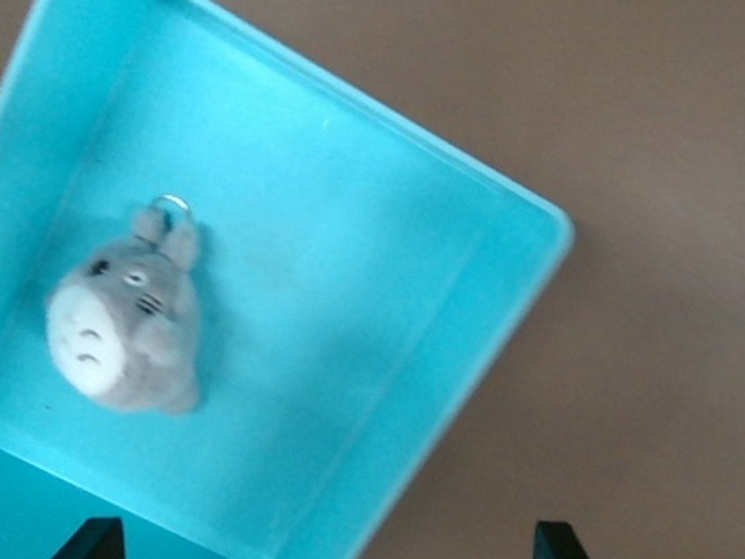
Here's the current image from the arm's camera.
The true width of the plush is seventy-eight millimetres.
The actual distance between the plush near (124, 332) and the container near (332, 307) is close to one hundred twenty-four millimetres.
The camera sees the plush at a depth of three hundred forty-five millimetres.
